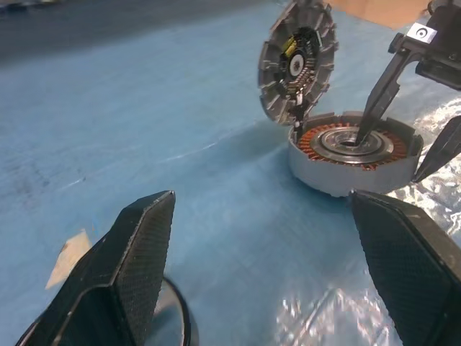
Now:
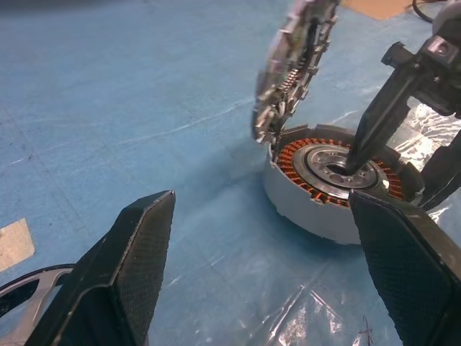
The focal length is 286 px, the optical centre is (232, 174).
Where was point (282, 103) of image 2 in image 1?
moved
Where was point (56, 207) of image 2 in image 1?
[109, 221]
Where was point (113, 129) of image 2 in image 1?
[152, 150]
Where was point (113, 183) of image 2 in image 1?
hidden
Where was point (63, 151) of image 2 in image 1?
[111, 172]
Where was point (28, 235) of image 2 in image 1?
[88, 244]
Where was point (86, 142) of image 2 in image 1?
[129, 163]
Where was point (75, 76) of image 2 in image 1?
[116, 106]
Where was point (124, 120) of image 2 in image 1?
[161, 142]
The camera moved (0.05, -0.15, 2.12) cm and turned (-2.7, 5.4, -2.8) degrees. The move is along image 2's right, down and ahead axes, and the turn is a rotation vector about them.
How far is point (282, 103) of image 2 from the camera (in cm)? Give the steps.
Match in image 1: it moved, so can't triangulate
Depth by eye ≈ 16.4 cm
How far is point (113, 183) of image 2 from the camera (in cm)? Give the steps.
Match in image 1: hidden, so can't triangulate
Depth by eye ≈ 18.9 cm
